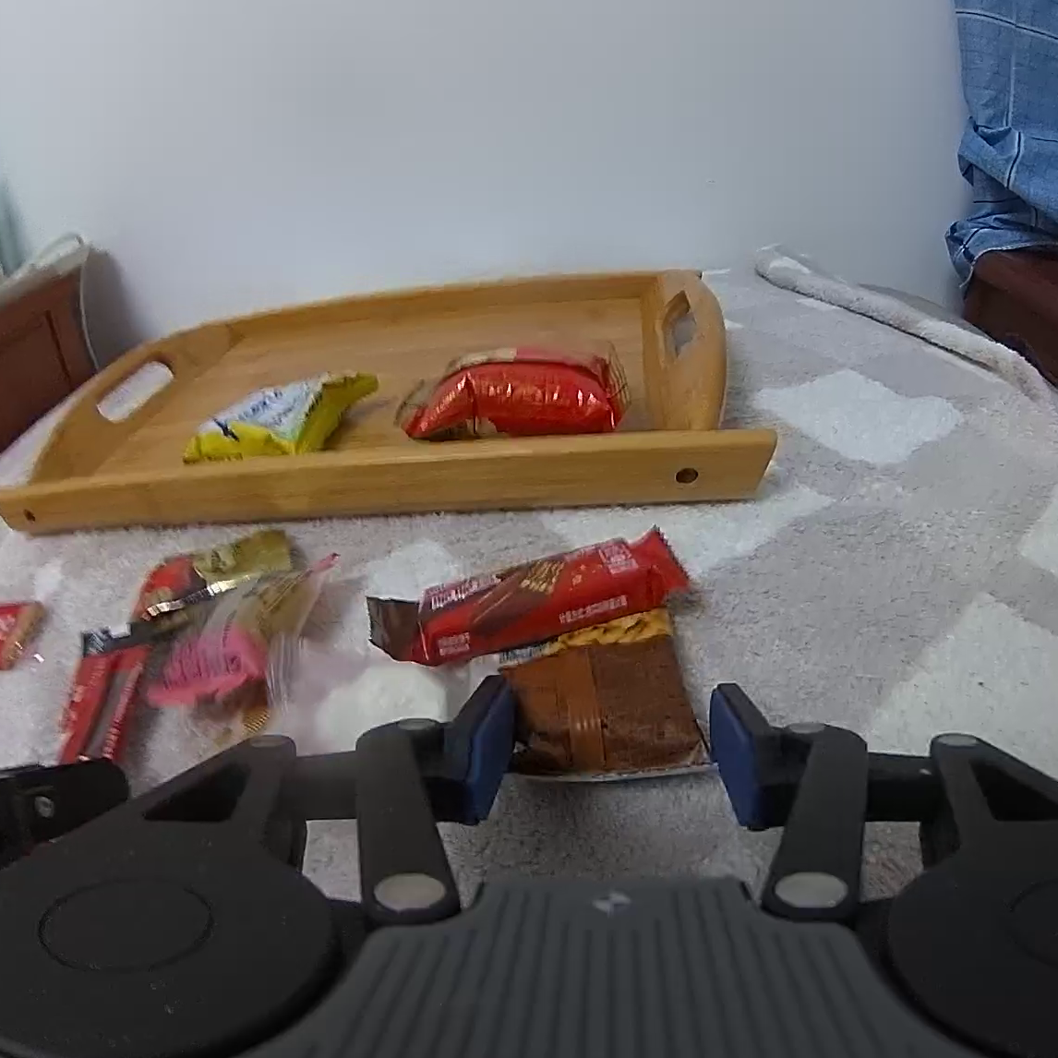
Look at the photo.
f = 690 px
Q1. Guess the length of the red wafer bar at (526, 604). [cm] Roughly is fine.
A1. About 9 cm.

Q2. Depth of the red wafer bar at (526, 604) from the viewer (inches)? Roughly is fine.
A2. About 7 in.

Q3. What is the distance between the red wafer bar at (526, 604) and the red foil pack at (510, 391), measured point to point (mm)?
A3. About 97 mm.

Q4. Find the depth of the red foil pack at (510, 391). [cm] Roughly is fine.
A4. About 25 cm.

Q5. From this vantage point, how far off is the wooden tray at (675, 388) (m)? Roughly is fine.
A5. About 0.28 m.

